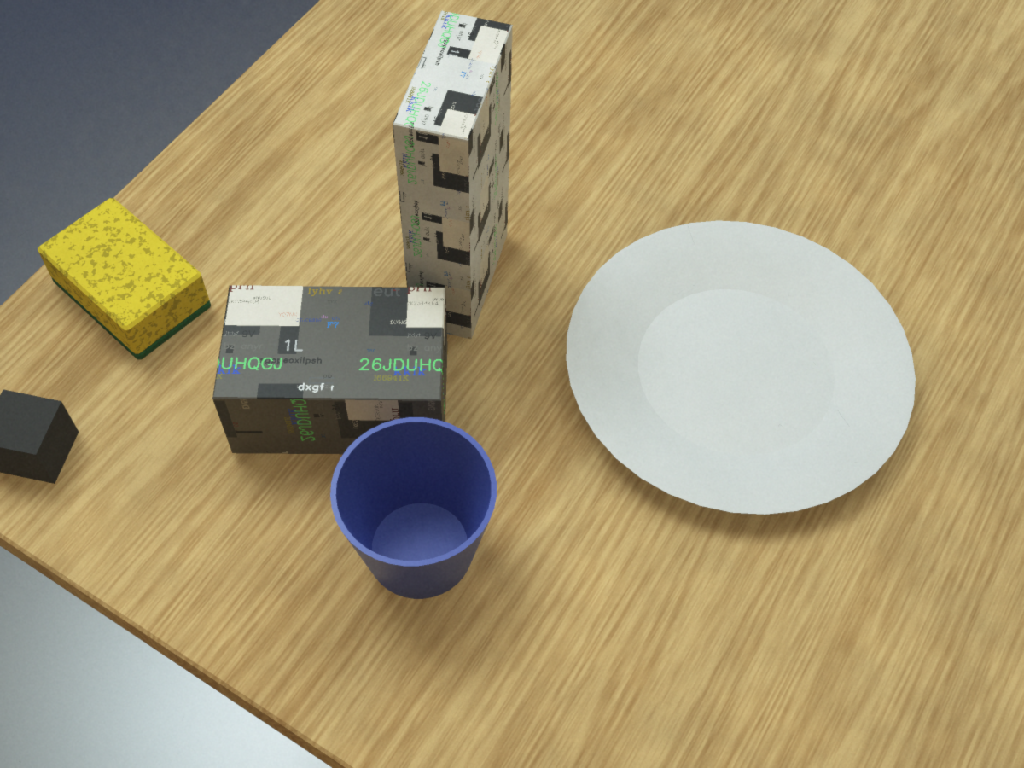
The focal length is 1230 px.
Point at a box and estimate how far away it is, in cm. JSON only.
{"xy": [327, 364], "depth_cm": 71.1}
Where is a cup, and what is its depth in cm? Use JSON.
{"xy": [415, 503], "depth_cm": 73.4}
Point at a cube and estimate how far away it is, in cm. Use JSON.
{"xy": [34, 436], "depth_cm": 71.6}
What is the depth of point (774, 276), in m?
0.823
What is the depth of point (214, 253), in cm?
83.6
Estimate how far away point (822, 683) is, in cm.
68.6
